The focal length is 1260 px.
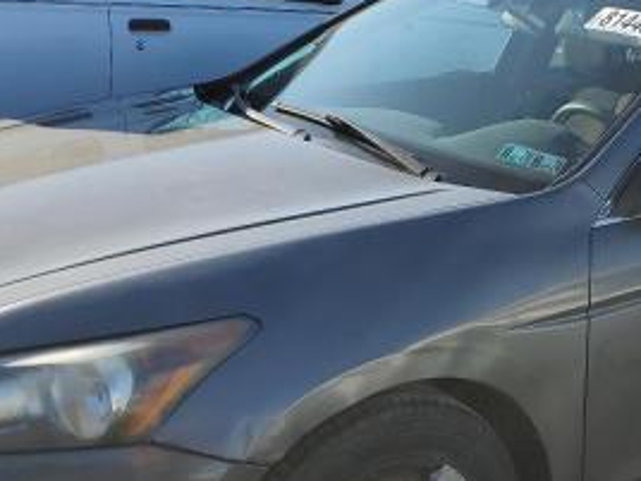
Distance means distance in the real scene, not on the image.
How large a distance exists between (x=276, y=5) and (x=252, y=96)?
1968 millimetres

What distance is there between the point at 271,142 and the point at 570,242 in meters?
0.88

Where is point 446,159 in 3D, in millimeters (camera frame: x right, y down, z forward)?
(304, -197, 3032)

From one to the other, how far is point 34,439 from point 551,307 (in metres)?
1.10

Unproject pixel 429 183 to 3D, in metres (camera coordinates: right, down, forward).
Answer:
(0.25, -0.13, 2.89)

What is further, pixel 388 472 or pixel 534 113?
pixel 534 113

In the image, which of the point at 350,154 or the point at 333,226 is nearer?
the point at 333,226

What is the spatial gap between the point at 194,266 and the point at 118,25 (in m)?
2.93

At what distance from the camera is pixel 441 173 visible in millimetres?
2948

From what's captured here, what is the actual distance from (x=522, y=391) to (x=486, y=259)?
298mm

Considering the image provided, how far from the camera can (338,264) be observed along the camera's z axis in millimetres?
2505

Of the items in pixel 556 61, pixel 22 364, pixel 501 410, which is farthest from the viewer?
pixel 556 61

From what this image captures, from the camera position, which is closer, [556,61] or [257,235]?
[257,235]

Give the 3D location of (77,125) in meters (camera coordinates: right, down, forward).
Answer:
(-0.68, -0.33, 3.66)

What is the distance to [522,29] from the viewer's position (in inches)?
139

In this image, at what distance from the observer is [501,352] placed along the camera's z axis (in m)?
2.62

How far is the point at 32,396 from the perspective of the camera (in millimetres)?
2288

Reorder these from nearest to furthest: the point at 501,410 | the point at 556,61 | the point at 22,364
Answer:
the point at 22,364 < the point at 501,410 < the point at 556,61

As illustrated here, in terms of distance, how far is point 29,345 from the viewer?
2315mm

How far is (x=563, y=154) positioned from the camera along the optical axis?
9.67ft

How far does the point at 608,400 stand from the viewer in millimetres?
2833

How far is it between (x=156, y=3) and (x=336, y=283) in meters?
3.08

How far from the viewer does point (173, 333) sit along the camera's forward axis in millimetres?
2339
